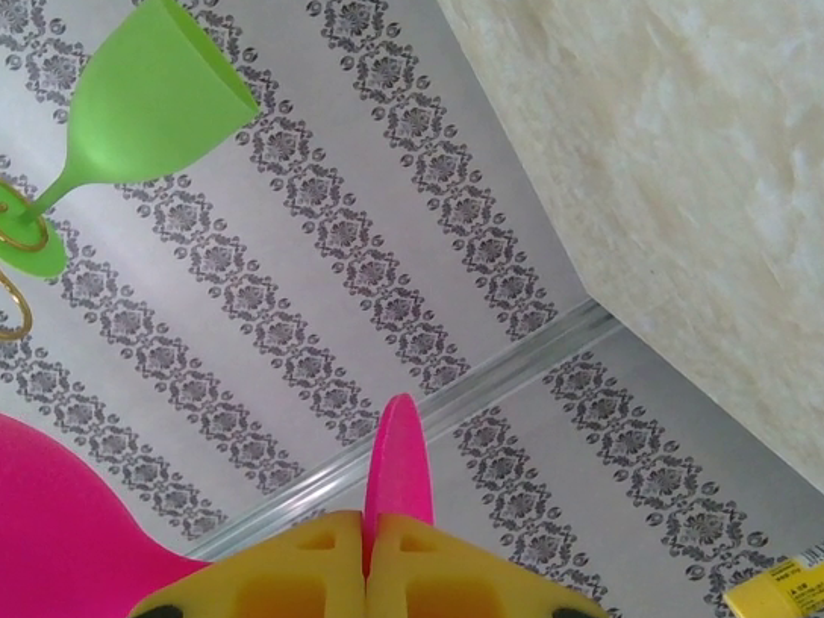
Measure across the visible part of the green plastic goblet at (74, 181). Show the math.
Real size: about 17.1 cm
Edges: (0, 256), (212, 44)
Size in the image = sqrt((212 - 0)^2 + (256 - 44)^2) = 300 px
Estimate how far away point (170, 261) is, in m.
0.676
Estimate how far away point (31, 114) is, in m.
0.589
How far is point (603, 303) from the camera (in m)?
0.675
